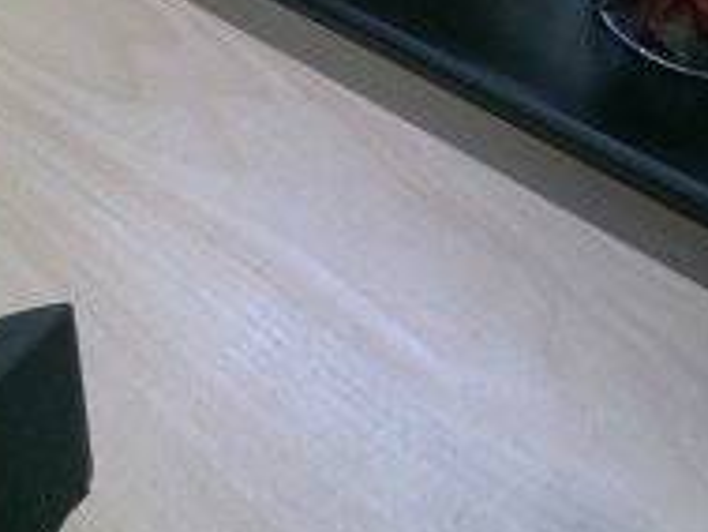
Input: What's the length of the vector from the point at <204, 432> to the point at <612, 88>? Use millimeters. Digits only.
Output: 116
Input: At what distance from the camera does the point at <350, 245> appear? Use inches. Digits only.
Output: 7.1
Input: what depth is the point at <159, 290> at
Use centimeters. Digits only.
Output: 18.0
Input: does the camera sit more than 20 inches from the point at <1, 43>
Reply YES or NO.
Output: NO
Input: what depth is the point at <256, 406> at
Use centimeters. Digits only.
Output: 16.0
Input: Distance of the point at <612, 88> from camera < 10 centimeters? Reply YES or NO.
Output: NO
